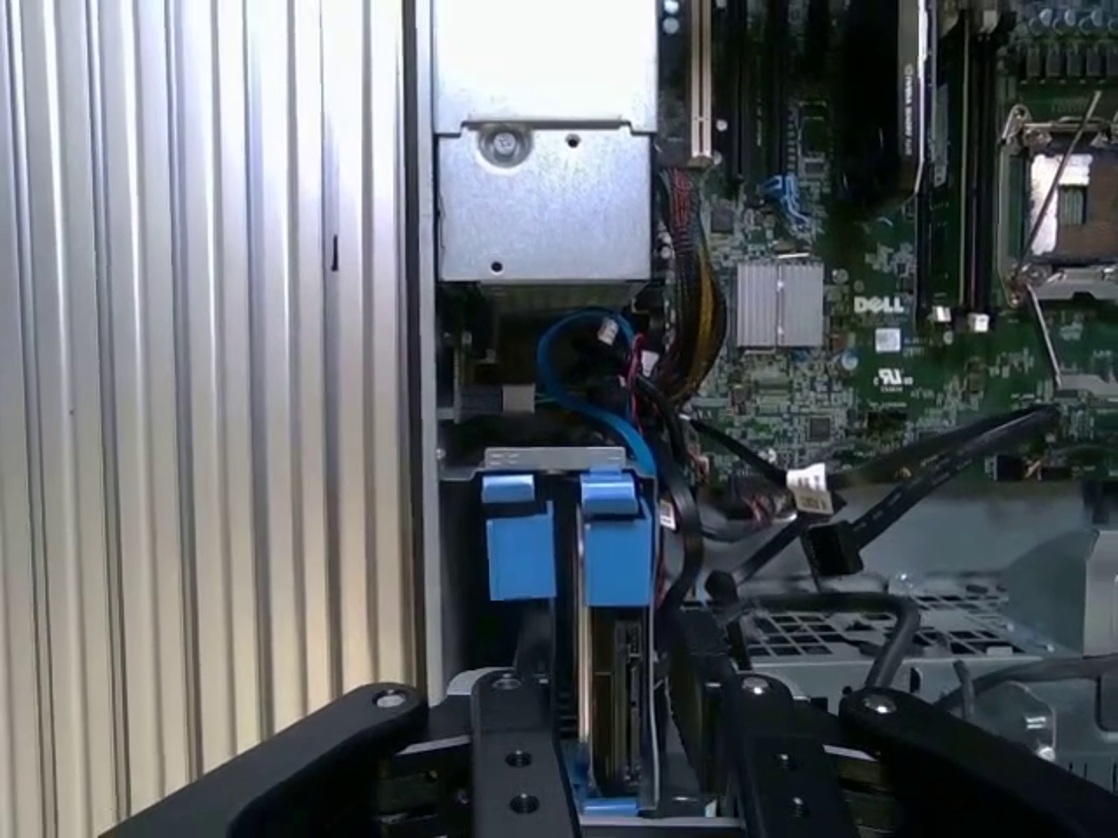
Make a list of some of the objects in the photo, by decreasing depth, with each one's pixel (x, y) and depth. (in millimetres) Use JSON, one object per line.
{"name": "black cable", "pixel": [884, 468], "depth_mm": 355}
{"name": "black cable", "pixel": [734, 531], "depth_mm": 352}
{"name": "green motherboard", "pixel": [984, 292], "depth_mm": 343}
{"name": "blue cable", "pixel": [783, 189], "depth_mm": 336}
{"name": "black cable", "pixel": [724, 587], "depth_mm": 321}
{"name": "blue cable", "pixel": [549, 383], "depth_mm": 278}
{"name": "black cable", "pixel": [645, 388], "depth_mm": 271}
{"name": "black cable", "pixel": [675, 486], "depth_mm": 255}
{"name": "black cable", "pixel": [1094, 667], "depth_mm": 245}
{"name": "black cable", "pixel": [966, 686], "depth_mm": 238}
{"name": "black cable", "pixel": [1015, 426], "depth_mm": 219}

